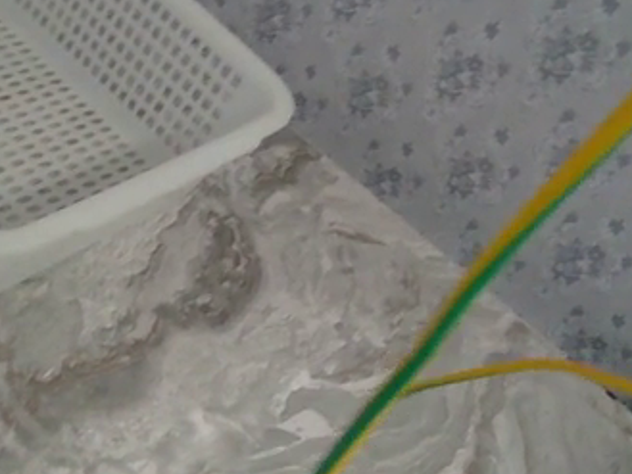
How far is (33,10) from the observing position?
1.899 ft

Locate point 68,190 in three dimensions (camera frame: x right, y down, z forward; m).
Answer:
(-0.167, -0.031, 0.494)

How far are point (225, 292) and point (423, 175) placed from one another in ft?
0.87

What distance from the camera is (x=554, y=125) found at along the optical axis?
0.62 meters

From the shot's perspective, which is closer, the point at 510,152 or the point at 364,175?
the point at 510,152

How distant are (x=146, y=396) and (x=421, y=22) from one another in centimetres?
38.9

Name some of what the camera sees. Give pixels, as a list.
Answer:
- taut cable (458, 300)

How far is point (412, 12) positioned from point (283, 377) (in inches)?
13.09

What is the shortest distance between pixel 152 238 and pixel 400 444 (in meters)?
0.21

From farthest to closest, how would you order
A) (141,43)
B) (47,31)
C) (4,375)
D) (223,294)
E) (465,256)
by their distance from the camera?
1. (465,256)
2. (47,31)
3. (141,43)
4. (223,294)
5. (4,375)

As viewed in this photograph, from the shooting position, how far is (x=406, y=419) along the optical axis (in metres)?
0.51

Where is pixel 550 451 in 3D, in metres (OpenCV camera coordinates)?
(0.164, 0.152, 0.546)

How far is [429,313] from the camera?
584 mm

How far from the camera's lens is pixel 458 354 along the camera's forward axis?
56.9cm

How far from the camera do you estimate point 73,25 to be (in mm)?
564

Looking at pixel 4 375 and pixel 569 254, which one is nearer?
pixel 4 375

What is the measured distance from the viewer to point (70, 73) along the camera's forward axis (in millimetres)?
566

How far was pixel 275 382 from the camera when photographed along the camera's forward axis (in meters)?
0.48
